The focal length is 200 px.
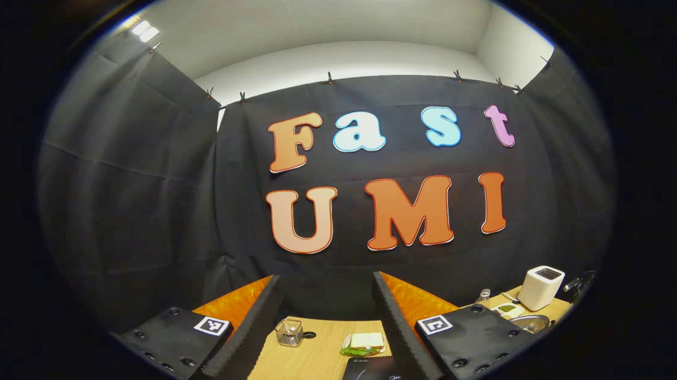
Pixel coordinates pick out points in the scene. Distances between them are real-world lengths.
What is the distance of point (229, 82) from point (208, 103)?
1.60 m

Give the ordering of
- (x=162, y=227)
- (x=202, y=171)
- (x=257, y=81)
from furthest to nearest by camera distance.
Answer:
1. (x=257, y=81)
2. (x=202, y=171)
3. (x=162, y=227)

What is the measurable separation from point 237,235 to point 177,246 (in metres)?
0.30

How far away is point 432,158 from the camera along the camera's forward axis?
72.0cm

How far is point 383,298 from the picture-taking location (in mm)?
104

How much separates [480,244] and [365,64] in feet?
7.25

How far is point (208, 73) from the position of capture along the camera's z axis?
2.04 metres

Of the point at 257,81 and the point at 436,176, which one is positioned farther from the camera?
the point at 257,81

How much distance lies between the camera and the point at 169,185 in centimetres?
56.1

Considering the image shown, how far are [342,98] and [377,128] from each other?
0.888 feet

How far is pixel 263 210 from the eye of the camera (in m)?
0.81

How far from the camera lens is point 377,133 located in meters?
0.78

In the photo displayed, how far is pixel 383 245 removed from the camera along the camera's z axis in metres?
0.70

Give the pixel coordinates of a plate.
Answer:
[346, 342]

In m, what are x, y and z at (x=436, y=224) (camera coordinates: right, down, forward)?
(0.383, 0.153, 0.680)

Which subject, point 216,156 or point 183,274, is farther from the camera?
point 216,156

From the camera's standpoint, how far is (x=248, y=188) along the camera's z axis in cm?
84.9

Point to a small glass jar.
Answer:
(290,332)

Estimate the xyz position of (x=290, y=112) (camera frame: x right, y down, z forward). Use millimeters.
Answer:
(-240, -453, 904)
